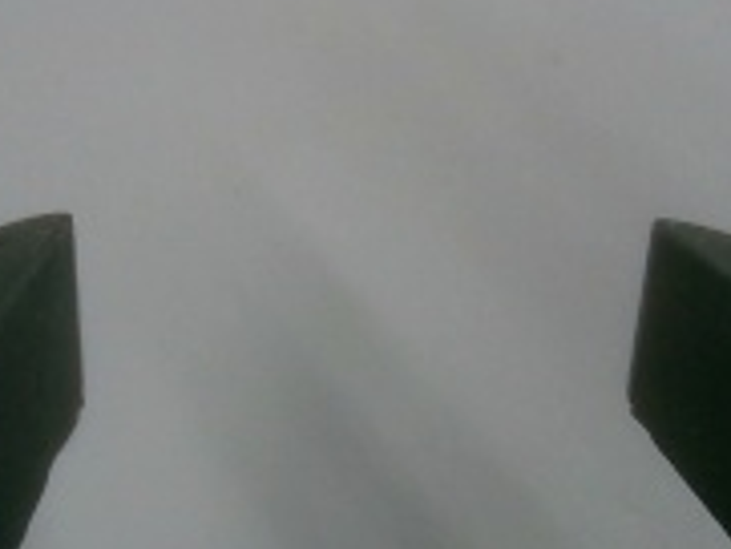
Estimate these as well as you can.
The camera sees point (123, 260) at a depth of 17.9 centimeters.
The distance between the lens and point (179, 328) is 17.3 centimeters.
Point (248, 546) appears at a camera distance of 15.8 centimeters.
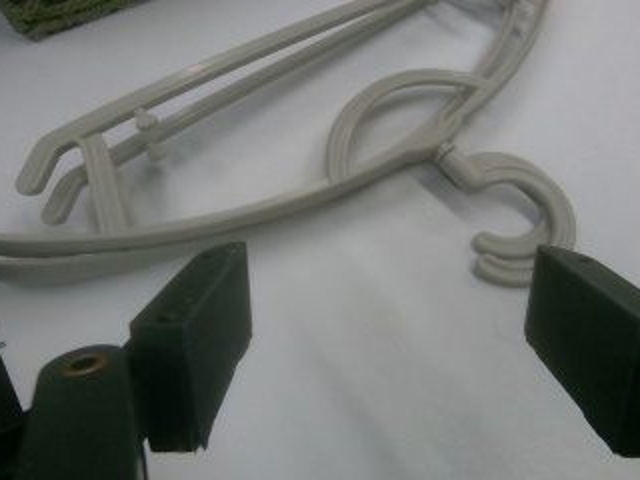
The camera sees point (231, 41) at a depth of 29.9 centimeters.
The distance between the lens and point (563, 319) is 8.4 centimeters.
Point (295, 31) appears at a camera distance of 25.6 centimeters.
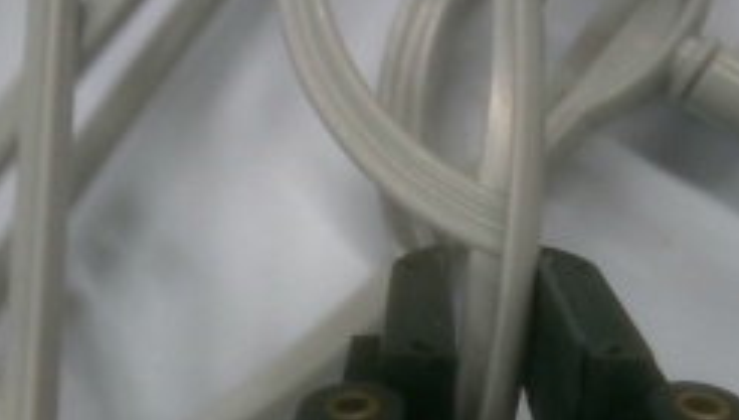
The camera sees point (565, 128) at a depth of 12.5 centimeters.
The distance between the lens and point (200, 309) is 16.0 centimeters.
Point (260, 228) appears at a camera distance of 16.2 centimeters.
